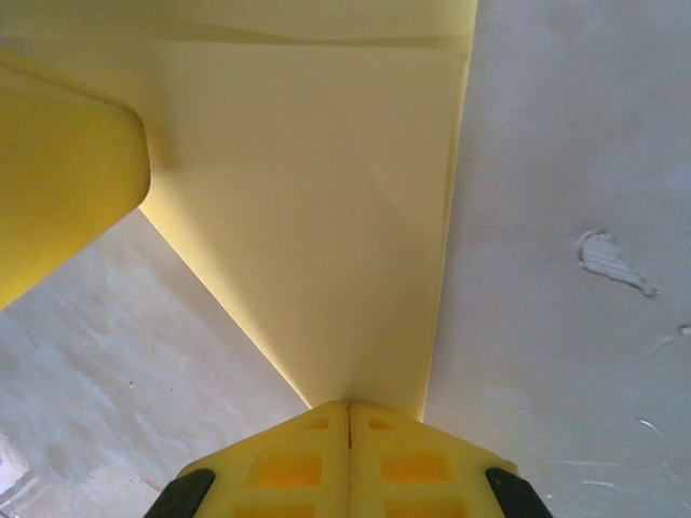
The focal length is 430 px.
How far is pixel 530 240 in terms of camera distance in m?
0.067

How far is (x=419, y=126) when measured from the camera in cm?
6.7

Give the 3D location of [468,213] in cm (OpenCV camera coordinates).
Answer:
(2.0, -0.8, 6.9)

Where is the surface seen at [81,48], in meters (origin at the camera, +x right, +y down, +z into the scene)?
(-0.054, -0.044, 0.086)

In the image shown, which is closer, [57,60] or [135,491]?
[57,60]

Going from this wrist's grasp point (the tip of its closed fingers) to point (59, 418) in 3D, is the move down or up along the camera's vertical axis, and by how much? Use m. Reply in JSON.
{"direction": "down", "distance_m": 0.019}

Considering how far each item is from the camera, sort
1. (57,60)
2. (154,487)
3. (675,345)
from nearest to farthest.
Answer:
(675,345), (57,60), (154,487)

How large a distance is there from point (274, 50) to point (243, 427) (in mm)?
88

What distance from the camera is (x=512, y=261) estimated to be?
0.225ft

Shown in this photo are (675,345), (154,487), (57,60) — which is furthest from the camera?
(154,487)

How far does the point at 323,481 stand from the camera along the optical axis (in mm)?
61

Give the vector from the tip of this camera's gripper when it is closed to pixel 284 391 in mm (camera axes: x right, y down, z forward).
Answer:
(-15, -6, 5)

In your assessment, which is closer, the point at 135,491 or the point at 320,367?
the point at 320,367

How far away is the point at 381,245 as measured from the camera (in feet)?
0.249

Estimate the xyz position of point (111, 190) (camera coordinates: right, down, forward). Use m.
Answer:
(-0.038, -0.012, 0.068)

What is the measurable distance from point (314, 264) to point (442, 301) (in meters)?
0.025

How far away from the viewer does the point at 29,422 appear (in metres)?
0.159

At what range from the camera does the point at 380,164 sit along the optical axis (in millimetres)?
71

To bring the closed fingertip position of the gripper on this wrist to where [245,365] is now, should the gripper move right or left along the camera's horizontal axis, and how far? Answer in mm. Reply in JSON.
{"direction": "left", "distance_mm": 25}

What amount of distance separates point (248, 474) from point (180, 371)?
0.057 metres

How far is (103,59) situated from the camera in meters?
0.085

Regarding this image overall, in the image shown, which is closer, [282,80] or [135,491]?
[282,80]

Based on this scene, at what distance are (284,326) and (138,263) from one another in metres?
0.043

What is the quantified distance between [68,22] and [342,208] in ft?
0.226

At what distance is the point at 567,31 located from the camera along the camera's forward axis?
5.6 cm

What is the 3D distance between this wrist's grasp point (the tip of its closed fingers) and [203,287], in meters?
0.045
